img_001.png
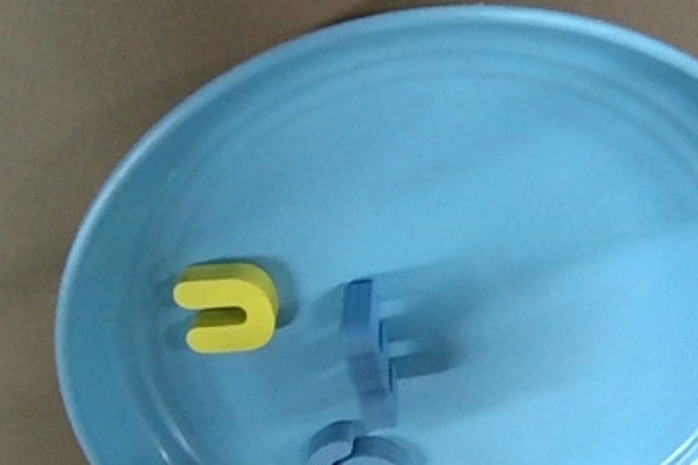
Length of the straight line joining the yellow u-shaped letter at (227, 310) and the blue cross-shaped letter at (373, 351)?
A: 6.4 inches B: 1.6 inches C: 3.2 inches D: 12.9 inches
B
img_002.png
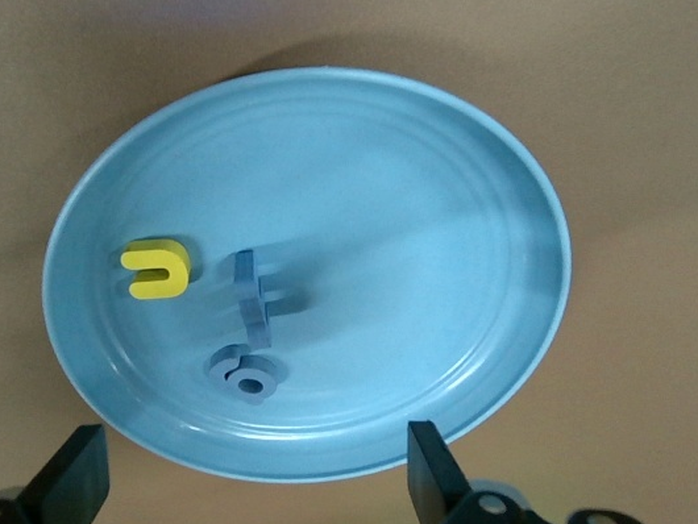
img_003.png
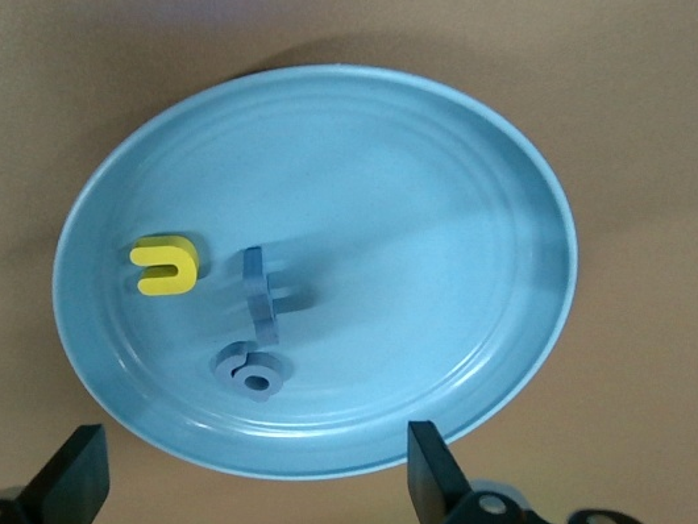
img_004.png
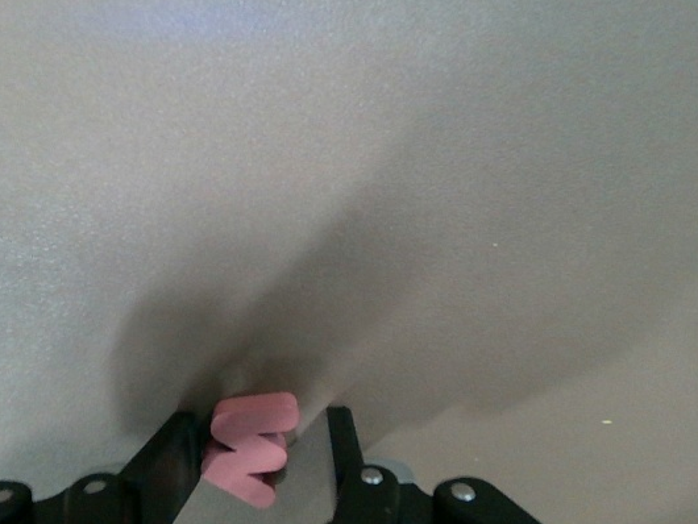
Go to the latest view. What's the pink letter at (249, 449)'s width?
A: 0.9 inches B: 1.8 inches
A
